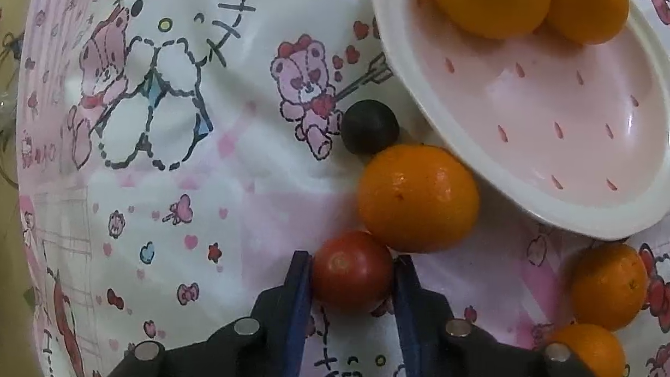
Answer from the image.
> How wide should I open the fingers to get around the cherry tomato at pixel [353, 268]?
2.7 cm
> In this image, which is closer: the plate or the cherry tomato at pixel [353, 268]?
the cherry tomato
